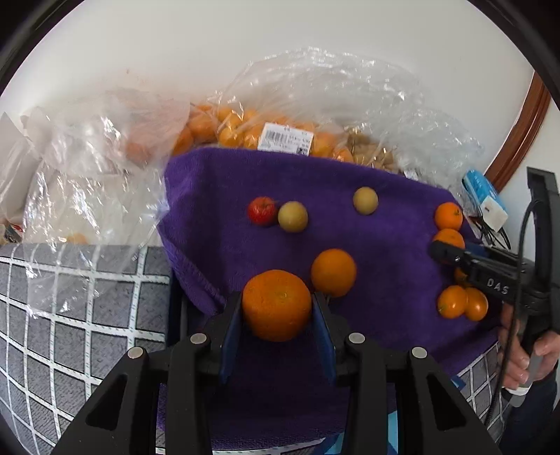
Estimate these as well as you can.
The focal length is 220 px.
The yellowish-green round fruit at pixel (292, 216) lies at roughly 16.1 cm from the camera.
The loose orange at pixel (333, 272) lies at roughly 13.1 cm from the camera.
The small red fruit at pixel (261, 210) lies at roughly 16.2 cm from the camera.
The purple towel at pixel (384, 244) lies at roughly 18.7 cm from the camera.
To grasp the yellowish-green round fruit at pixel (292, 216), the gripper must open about 2.4 cm.
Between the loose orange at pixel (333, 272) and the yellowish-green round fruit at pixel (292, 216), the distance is 5.4 cm.
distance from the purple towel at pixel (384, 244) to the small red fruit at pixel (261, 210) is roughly 12.0 cm
